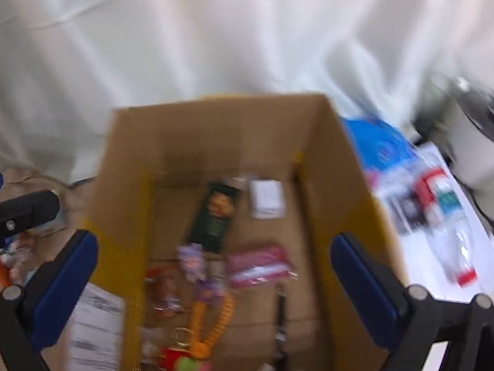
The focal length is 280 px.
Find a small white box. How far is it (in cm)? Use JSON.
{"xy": [267, 198], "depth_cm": 36.6}
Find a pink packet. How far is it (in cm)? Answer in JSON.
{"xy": [259, 264], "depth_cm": 31.7}
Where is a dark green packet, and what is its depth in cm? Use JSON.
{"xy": [215, 215], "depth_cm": 36.7}
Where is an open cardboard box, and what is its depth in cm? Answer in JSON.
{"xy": [131, 171], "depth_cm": 33.3}
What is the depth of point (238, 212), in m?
0.372
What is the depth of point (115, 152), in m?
0.292
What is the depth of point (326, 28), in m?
0.342
